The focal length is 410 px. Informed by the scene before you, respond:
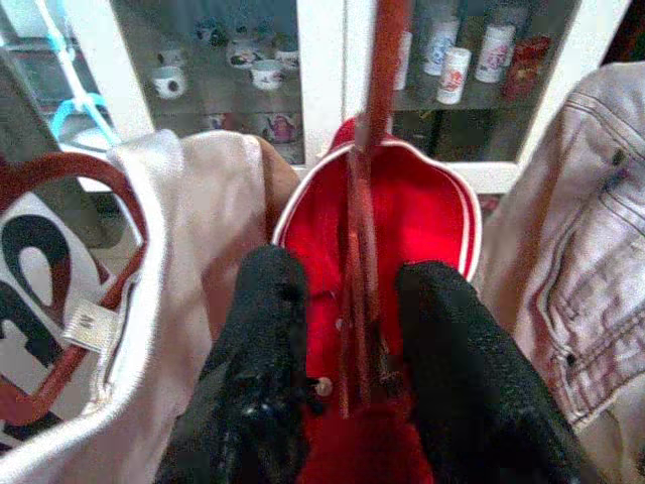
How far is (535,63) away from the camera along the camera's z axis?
0.67m

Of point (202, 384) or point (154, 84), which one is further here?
point (154, 84)

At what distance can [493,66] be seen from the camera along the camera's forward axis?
0.72 metres

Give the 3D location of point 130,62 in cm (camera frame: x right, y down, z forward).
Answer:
(-30.0, -27.6, 63.4)

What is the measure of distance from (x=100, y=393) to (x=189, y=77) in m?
0.71

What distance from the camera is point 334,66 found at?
580 mm

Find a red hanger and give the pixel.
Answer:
(367, 152)

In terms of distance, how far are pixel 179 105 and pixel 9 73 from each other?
524 mm

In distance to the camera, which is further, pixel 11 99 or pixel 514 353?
pixel 11 99

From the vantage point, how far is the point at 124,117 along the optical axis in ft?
2.21

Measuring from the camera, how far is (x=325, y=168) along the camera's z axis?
0.19 meters

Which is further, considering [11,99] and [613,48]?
[11,99]

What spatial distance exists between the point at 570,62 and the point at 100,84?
2.363ft

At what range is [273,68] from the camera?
0.68 metres

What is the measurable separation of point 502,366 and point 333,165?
143mm

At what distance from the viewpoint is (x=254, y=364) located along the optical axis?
6.1 cm

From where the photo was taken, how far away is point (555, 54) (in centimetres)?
62.5

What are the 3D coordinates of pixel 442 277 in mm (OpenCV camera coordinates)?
(25, 8, 84)
